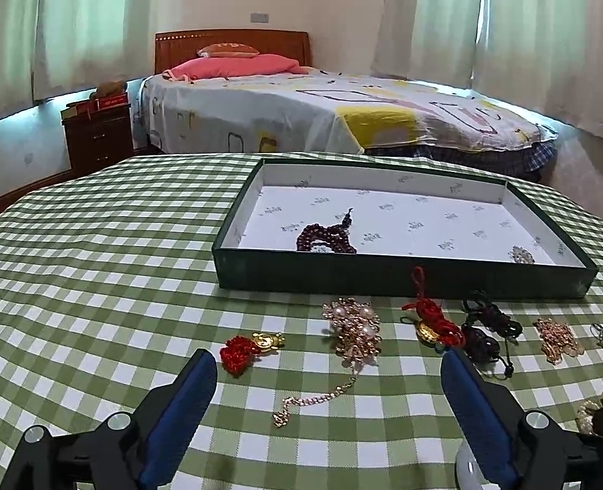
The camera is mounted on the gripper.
**Question:** Find the distance between the small brooch seen at (523,254) and the pearl-and-gold pendant seen at (354,331).
A. 20.9 centimeters
B. 8.7 centimeters
C. 32.5 centimeters
D. 13.5 centimeters
**Answer:** A

**Question:** Could you estimate how far the red knot charm seen at (252,347) is from the camera?
A. 18.1 centimeters
B. 29.4 centimeters
**Answer:** A

**Question:** Report the depth value at the small brooch seen at (523,254).
A. 108.8 centimeters
B. 54.5 centimeters
C. 27.3 centimeters
**Answer:** C

**Question:** Give me the depth of the bed seen at (357,113).
A. 29.8 centimeters
B. 60.2 centimeters
C. 14.8 centimeters
**Answer:** B

**Question:** Seen from the camera, which is farther off, the green tray seen at (405,280) or the pearl-and-gold pendant seen at (354,331)?
A. the green tray
B. the pearl-and-gold pendant
**Answer:** A

